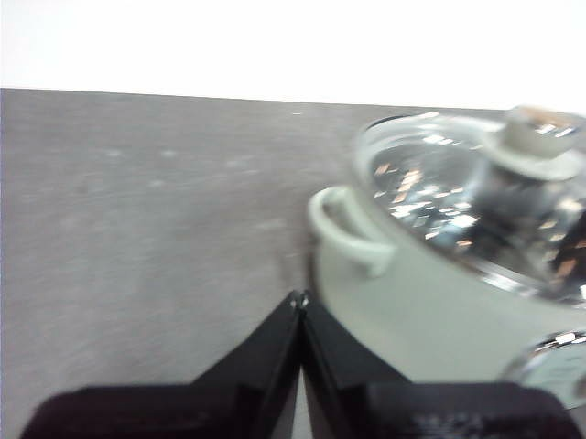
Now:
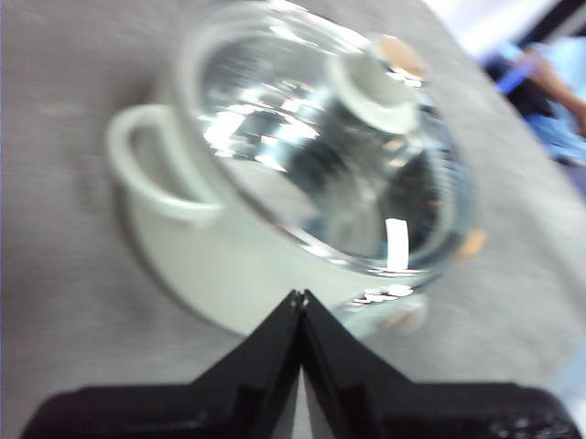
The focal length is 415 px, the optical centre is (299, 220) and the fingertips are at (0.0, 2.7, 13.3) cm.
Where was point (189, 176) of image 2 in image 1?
[366, 228]
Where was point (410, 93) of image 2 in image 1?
[564, 142]
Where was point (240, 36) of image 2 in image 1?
[398, 145]
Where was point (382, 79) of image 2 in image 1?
[532, 136]
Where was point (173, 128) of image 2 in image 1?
[353, 199]
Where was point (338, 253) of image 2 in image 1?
[525, 279]
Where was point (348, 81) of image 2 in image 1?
[501, 147]
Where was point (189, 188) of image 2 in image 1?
[367, 237]
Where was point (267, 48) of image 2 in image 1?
[422, 151]
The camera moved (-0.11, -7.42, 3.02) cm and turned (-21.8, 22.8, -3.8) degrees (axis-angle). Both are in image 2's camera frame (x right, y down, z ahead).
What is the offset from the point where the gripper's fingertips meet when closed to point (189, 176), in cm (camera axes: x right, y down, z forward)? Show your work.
In image 1: (366, 228)
Lens distortion: small
Without the rotation = (366, 228) rotated by (21.8, -22.8, 3.8) degrees = (200, 59)
Parallax in y = 59 - 176 = -117 px
Pixels from centre = 59 - 220 = -161 px
Depth = (focal length * move down - pixels from centre * move ahead) / parallax = (415 * (-7.42) - (-161) * 3.02) / (-117) = (-3079.3 - (-486.22)) / (-117) = -2593.08 / (-117) = 22.2 cm
Right of the camera = (x - centre x) * depth / focal length = (189 - 299) * 22.2 / 415 = -5.9 cm
Down from the camera = (y - centre y) * depth / focal length = (176 - 220) * 22.2 / 415 = -2.4 cm
From the fingertips = (right, down, depth) - fingertips = (-5.9, -2.4, 22.2) - (0.0, 2.7, 13.3) = (-5.9, -5.1, 8.9) cm
Would closing now pinch that exact spot? no
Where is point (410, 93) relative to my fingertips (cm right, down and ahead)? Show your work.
In image 1: (564, 142)
Lens distortion: small
Without the rotation = (564, 142) rotated by (21.8, -22.8, 3.8) degrees = (398, -2)
Parallax in y = -2 - 93 = -95 px
Pixels from centre = -2 - 220 = -222 px
Depth = (focal length * move down - pixels from centre * move ahead) / parallax = (415 * (-7.42) - (-222) * 3.02) / (-95) = (-3079.3 - (-670.44)) / (-95) = -2408.86 / (-95) = 25.4 cm
Right of the camera = (x - centre x) * depth / focal length = (410 - 299) * 25.4 / 415 = 6.8 cm
Down from the camera = (y - centre y) * depth / focal length = (93 - 220) * 25.4 / 415 = -7.8 cm
From the fingertips = (right, down, depth) - fingertips = (6.8, -7.8, 25.4) - (0.0, 2.7, 13.3) = (6.8, -10.5, 12.1) cm
Would closing now pinch that exact spot? no
